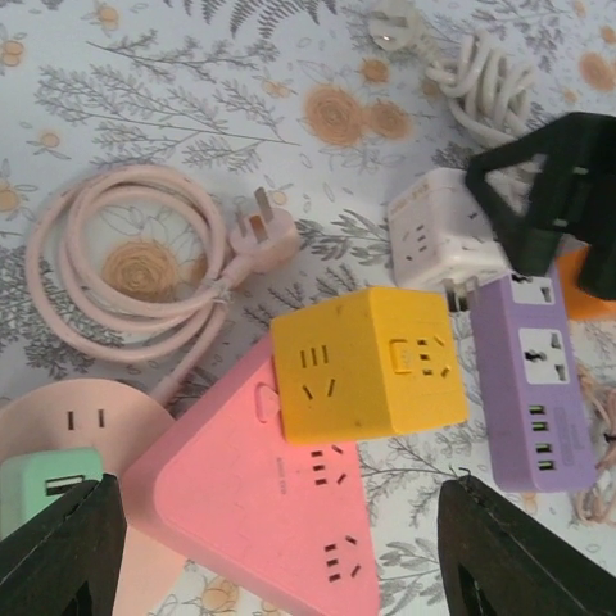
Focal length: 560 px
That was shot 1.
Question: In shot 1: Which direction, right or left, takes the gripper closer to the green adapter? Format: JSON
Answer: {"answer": "left"}

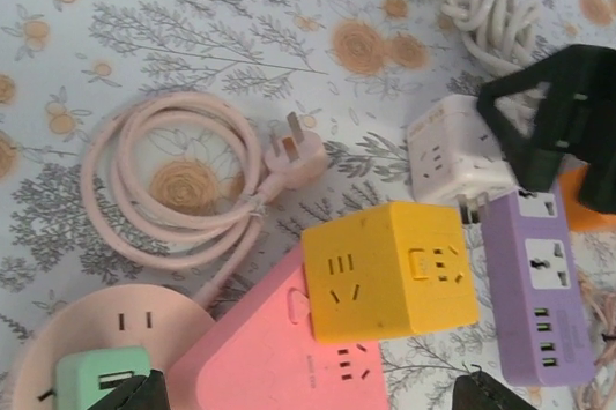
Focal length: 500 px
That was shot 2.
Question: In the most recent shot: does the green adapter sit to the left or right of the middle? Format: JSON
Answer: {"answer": "left"}

